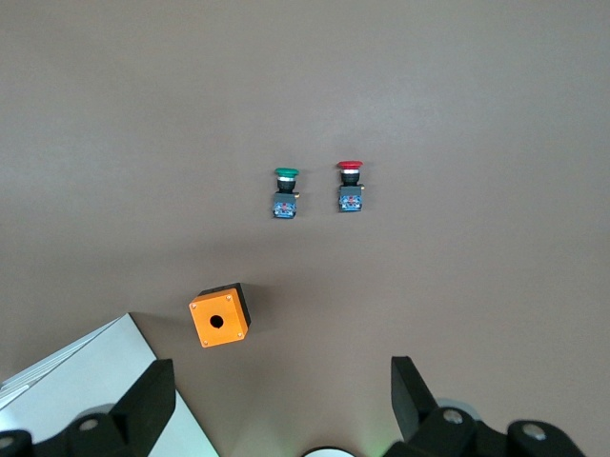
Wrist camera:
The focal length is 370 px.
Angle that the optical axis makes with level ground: 80 deg
